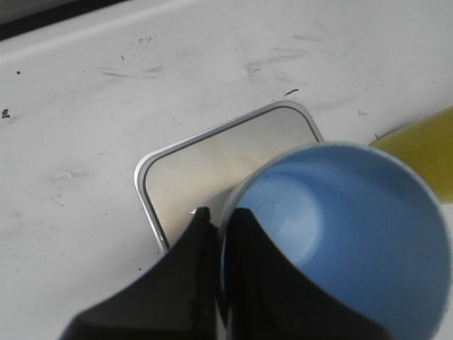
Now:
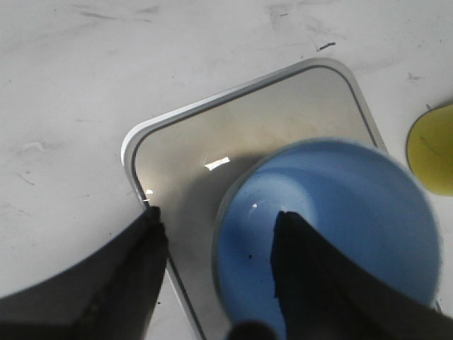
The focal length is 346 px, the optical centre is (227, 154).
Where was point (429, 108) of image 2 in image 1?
[377, 137]
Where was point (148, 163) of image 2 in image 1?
[156, 182]
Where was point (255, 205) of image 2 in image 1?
moved
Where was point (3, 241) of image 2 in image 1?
[38, 252]
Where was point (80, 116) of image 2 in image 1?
[101, 151]
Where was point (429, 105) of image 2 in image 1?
[377, 135]
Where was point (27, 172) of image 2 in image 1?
[59, 196]
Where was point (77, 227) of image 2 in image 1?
[98, 239]
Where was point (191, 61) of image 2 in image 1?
[187, 106]
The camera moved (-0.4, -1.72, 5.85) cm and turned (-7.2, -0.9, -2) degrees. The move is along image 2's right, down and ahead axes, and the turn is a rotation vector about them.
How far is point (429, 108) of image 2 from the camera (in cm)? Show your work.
Same point in image 1: (377, 137)
Lens distortion: small
Corrected for the turn = (377, 137) rotated by (7.2, 0.9, 2) degrees = (387, 98)
Disparity in x = 387 - 429 = -42 px
Pixels from centre = 387 - 227 = 160 px
Depth = (focal length * move right - pixels from centre * move ahead) / disparity = (346 * (-0.4) - 160 * 5.85) / (-42) = (-138.4 - 936) / (-42) = -1074.4 / (-42) = 25.6 cm
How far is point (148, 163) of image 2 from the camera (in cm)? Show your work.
Same point in image 1: (156, 182)
Lens distortion: small
Corrected for the turn = (156, 182) rotated by (7.2, 0.9, 2) degrees = (162, 136)
Disparity in y = 136 - 163 = -27 px
Pixels from centre = 136 - 154 = -18 px
Depth = (focal length * move down - pixels from centre * move ahead) / disparity = (346 * (-1.72) - (-18) * 5.85) / (-27) = (-595.12 - (-105.3)) / (-27) = -489.82 / (-27) = 18.1 cm
